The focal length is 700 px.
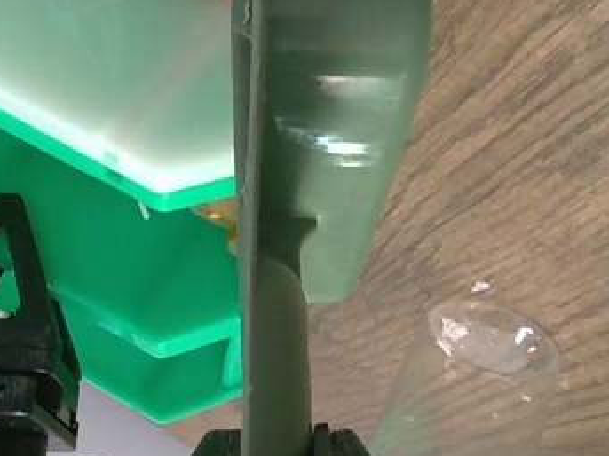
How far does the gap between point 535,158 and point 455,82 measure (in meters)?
0.038

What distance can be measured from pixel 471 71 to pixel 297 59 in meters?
0.143

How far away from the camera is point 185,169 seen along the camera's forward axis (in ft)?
0.620

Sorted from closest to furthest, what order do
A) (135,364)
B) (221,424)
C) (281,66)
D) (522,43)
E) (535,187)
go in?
(281,66)
(522,43)
(535,187)
(135,364)
(221,424)

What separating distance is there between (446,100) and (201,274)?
130mm

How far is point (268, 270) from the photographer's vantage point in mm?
99

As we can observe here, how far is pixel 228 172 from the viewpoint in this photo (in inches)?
7.71

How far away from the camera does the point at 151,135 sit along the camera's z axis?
189 mm

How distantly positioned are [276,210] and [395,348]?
0.279 metres

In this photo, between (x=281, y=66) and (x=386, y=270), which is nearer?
(x=281, y=66)

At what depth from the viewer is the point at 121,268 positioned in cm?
29.7

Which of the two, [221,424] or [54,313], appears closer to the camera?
[54,313]

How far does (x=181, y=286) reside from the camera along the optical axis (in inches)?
11.60

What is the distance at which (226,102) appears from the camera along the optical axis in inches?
7.80

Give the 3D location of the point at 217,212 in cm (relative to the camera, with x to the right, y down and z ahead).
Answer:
(-3.8, -0.7, 30.0)

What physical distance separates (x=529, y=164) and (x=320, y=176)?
151 mm

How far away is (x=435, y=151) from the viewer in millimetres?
248

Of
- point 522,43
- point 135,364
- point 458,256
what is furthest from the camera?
point 135,364

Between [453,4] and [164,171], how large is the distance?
0.313 feet

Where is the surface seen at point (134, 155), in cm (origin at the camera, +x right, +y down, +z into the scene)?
(-4.7, -2.0, 18.7)

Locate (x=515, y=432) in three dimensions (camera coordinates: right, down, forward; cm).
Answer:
(8.6, 8.3, 28.8)

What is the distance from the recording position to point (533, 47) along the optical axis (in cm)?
19.9
